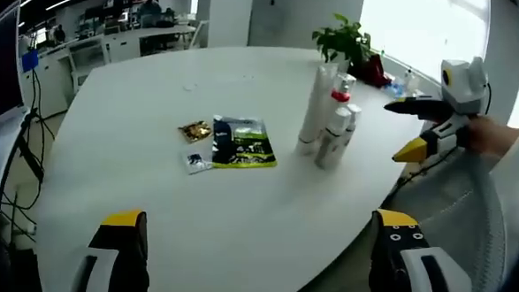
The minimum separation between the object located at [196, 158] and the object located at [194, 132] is 1 cm.
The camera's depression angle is 40 degrees.
